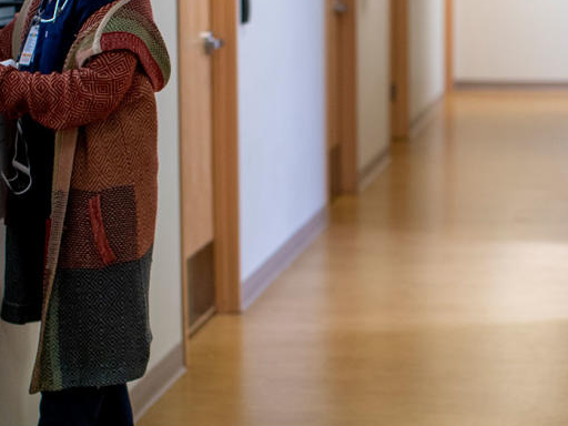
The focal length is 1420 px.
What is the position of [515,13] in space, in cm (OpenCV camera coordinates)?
(231, -200, 1409)

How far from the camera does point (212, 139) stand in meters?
5.50

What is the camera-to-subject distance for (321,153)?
24.7 feet

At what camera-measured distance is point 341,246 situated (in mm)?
6934

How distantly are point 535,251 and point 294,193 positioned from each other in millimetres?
1186

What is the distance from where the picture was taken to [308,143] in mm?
7192

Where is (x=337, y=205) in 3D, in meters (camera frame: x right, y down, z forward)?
(0.31, -0.04, 8.07)

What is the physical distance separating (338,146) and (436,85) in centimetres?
463

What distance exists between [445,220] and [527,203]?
0.69m

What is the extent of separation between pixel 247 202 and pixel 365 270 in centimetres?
78

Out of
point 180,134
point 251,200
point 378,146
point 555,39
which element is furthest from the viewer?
point 555,39

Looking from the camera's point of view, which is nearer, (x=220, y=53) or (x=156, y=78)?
(x=156, y=78)

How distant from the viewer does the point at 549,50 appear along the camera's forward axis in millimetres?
14078

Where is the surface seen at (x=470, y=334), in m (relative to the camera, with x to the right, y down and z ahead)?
(0.70, 0.45, 5.25)

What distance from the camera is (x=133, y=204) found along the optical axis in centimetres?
304

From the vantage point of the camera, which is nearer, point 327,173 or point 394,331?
point 394,331

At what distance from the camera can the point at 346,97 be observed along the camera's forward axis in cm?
847

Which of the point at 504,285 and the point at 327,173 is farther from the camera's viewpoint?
the point at 327,173

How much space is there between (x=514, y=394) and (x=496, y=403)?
115 millimetres

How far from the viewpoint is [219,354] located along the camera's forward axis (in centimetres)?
505

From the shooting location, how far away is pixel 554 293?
586 cm

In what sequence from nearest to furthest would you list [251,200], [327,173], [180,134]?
[180,134] → [251,200] → [327,173]

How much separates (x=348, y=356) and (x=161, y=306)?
807 mm
